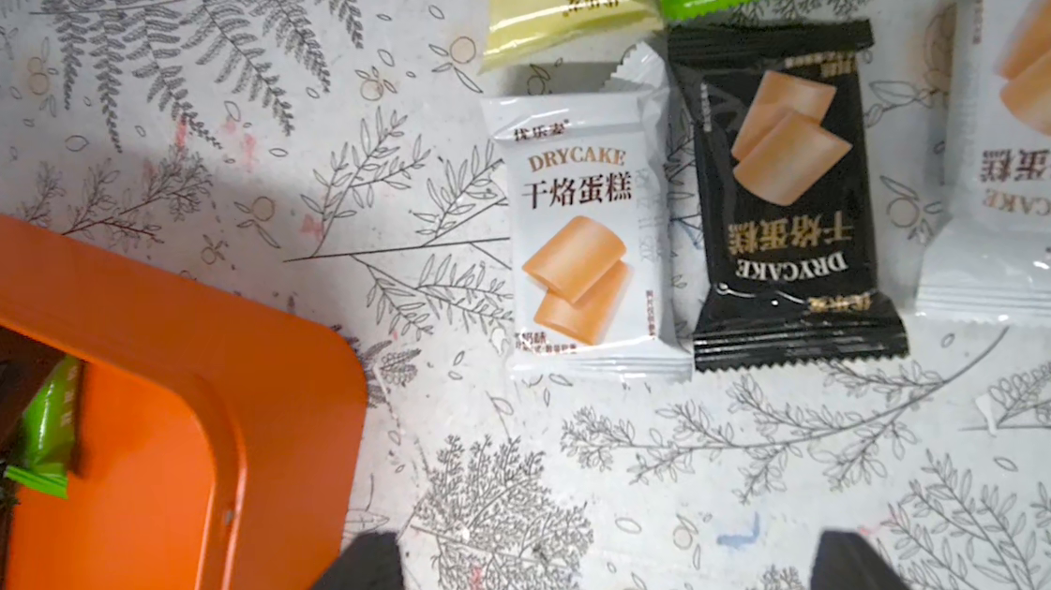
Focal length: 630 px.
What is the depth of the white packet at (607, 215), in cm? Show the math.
Actual span ≈ 4.4 cm
Opposite edges: (511, 224), (666, 211)
Span in the image = √((666 - 511)² + (224 - 211)²) = 156 px
Depth = focal length · actual span / span in the image = 630 · 4.4 / 156 = 17.8 cm
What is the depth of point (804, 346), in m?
0.165
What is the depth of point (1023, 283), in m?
0.158
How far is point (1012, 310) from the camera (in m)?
0.161
